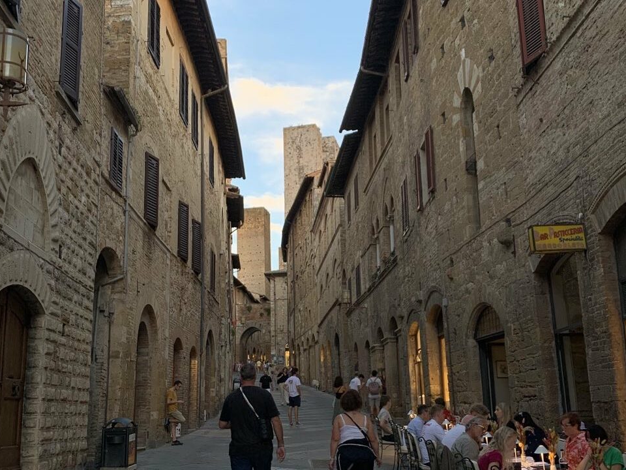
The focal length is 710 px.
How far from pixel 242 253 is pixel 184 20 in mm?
48784

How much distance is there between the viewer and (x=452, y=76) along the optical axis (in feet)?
43.8

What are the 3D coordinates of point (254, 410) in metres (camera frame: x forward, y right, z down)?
(6.01, -0.50, 1.49)

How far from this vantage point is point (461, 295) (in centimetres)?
1302

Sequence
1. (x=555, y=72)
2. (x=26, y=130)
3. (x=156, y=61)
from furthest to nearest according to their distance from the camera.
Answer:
(x=156, y=61)
(x=555, y=72)
(x=26, y=130)

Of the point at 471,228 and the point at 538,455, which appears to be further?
the point at 471,228

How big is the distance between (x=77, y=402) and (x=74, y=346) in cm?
77

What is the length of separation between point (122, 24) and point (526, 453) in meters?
10.0

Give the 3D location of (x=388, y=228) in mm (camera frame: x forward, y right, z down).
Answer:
(20687, 2206, -181)

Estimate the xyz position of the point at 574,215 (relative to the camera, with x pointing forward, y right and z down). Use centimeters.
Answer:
(851, 315, -24)

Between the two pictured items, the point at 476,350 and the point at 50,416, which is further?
the point at 476,350

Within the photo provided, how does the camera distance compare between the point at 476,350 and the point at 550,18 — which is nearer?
the point at 550,18

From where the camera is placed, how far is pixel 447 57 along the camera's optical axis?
1359 centimetres

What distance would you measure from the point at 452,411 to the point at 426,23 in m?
8.03

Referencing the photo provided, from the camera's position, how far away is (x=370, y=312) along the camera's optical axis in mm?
23875

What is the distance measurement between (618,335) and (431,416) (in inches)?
108

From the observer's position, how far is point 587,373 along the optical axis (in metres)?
8.85

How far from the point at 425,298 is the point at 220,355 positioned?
13.9 metres

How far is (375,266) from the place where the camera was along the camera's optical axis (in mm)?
23125

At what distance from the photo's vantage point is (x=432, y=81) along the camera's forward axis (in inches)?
579

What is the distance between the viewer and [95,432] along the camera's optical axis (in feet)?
35.8

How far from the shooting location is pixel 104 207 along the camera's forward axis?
1109 centimetres

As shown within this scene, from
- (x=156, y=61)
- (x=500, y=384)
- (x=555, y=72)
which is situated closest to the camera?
(x=555, y=72)
